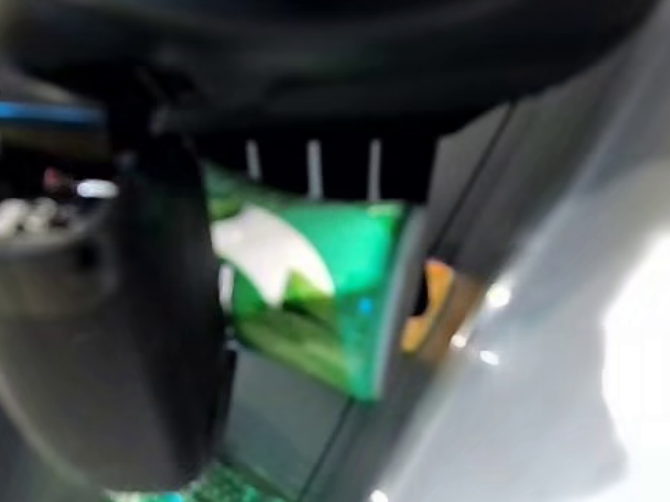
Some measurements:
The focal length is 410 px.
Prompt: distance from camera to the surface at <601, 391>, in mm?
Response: around 137 millimetres

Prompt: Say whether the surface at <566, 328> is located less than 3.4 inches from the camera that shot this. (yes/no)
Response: no

